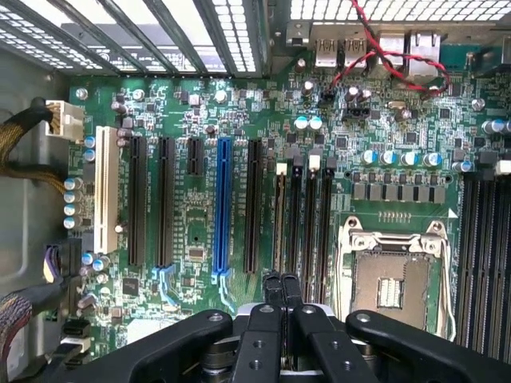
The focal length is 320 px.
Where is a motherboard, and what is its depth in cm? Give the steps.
Location: (210, 183)
Opposite edges: (66, 213), (462, 192)
Size in the image = √((462 − 66)² + (213 − 192)²) = 397 px
Real size ≈ 27.0 cm
Depth = focal length × real size / size in the image = 320 × 27.0 / 397 = 21.8 cm
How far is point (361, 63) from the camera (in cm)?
19.3
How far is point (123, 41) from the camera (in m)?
0.168
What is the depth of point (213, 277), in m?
0.206
